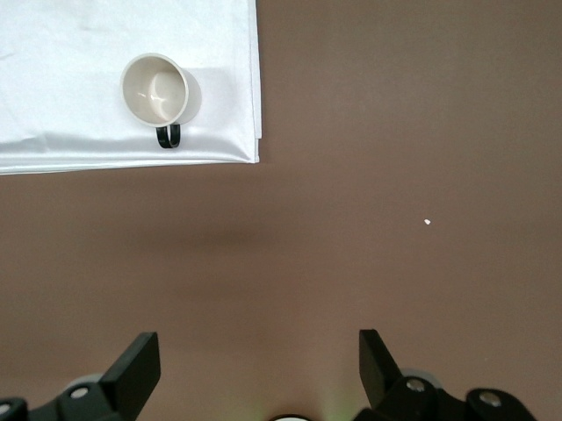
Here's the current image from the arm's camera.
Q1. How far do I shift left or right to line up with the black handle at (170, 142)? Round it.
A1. left by 16cm

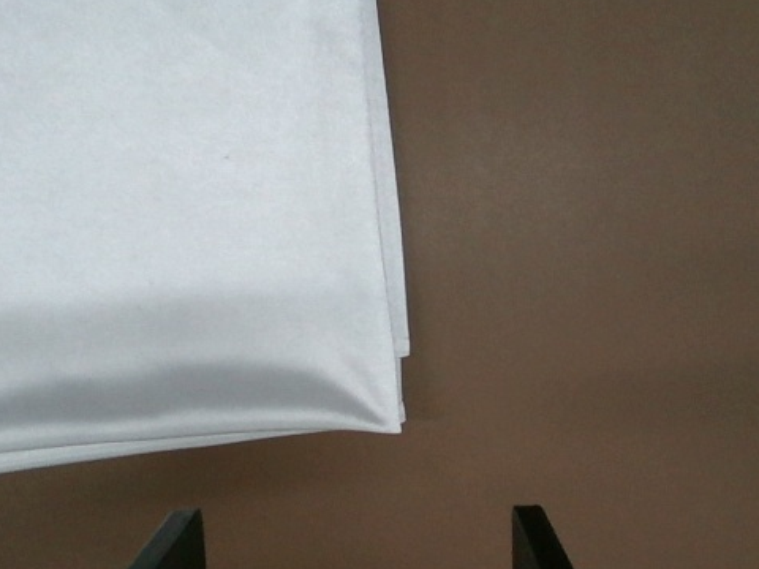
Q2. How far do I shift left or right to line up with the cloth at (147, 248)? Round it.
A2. left by 12cm

